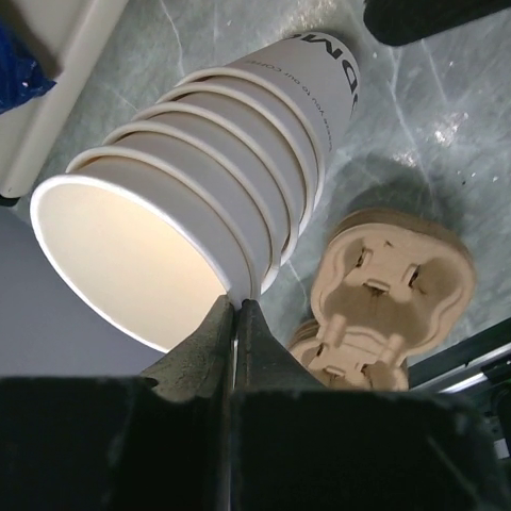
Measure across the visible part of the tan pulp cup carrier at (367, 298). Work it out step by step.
True size: about 10.5 cm
Edge pixels: (315, 279), (449, 330)
Size in pixels = sqrt((449 - 315)^2 + (330 - 279)^2) = 143 px
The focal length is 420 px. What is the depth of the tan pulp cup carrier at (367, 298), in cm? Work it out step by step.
Depth = focal length * true size / size in pixels = 420 * 10.5 / 143 = 30.8 cm
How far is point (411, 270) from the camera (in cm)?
32.8
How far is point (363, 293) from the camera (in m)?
0.344
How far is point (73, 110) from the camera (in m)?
0.359
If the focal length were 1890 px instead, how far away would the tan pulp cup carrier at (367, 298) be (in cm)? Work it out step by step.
Depth = focal length * true size / size in pixels = 1890 * 10.5 / 143 = 138.8 cm
